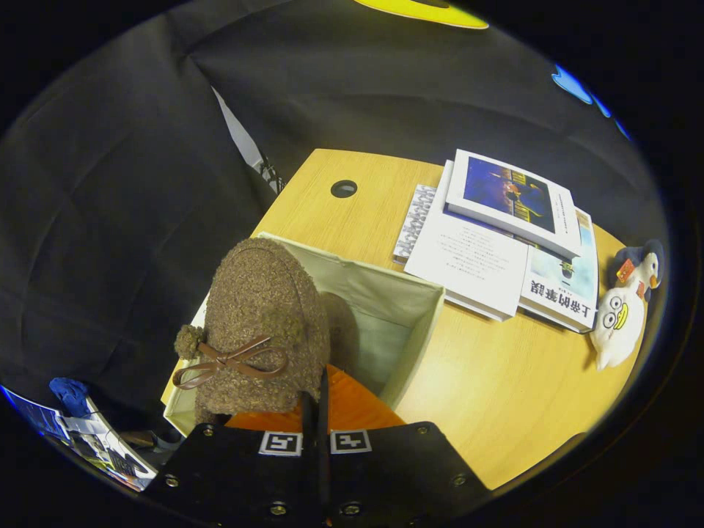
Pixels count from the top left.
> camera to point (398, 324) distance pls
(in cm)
31.7 cm
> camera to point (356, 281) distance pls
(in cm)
24.8 cm
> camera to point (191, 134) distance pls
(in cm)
43.3 cm
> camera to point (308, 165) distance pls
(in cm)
55.2 cm
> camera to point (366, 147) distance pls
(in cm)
53.8 cm
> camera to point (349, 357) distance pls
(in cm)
30.8 cm
